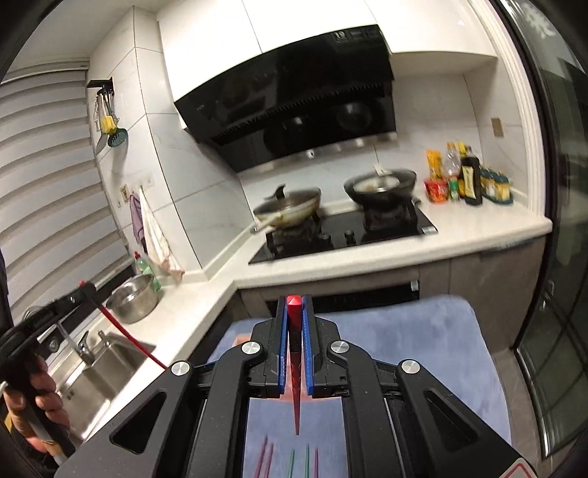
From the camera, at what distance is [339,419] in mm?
321

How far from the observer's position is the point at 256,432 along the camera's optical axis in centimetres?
33.0

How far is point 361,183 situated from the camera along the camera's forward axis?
979 mm

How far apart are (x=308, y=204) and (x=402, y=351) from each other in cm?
66.8

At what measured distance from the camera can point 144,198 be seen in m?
0.791

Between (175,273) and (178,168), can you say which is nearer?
(178,168)

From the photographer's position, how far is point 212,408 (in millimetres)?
47

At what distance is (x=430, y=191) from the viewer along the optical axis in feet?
3.041

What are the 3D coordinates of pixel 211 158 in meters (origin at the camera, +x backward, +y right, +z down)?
(-1.042, -0.428, -0.450)

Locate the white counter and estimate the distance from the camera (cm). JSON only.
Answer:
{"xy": [368, 253], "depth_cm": 72.1}

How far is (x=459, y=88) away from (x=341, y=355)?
1422 mm

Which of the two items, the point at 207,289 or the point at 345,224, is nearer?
the point at 207,289

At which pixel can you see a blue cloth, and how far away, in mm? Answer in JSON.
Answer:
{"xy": [404, 349], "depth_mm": 412}

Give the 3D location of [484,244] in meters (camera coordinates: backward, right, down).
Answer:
(-0.561, 0.622, -0.009)

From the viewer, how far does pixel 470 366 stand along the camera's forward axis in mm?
299

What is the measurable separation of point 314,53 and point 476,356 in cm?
99.2

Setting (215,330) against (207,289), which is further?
(207,289)

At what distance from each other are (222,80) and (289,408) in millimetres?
1056

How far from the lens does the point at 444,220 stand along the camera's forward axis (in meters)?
0.758
